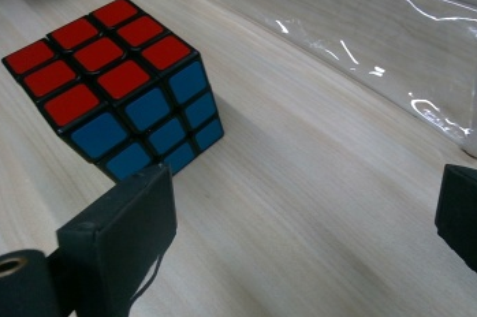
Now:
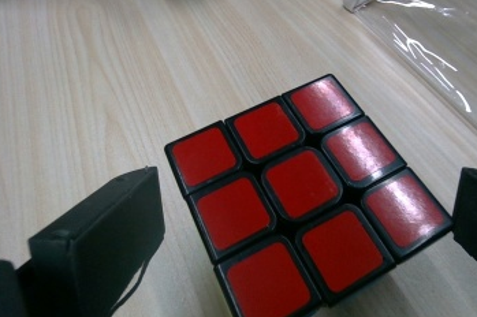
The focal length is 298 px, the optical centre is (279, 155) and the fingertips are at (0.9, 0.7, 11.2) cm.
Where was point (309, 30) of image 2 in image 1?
[158, 4]
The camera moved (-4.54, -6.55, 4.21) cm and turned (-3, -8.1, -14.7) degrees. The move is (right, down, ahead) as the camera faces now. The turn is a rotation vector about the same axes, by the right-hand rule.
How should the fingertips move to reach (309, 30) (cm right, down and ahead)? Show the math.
Match in image 1: (158, 4)
Lens distortion: small
Without the rotation = (158, 4) rotated by (3, 8.1, 14.7) degrees = (245, -31)
Disparity in x = 245 - 309 = -64 px
Pixels from centre = 245 - 279 = -34 px
Depth = (focal length * move right - pixels from centre * move ahead) / disparity = (298 * (-4.54) - (-34) * 4.21) / (-64) = (-1352.92 - (-143.14)) / (-64) = -1209.78 / (-64) = 18.9 cm
Right of the camera = (x - centre x) * depth / focal length = (309 - 279) * 18.9 / 298 = 1.9 cm
Down from the camera = (y - centre y) * depth / focal length = (30 - 155) * 18.9 / 298 = -7.9 cm
From the fingertips = (right, down, depth) - fingertips = (1.9, -7.9, 18.9) - (0.9, 0.7, 11.2) = (1.0, -8.6, 7.7) cm
Between the fingers? no
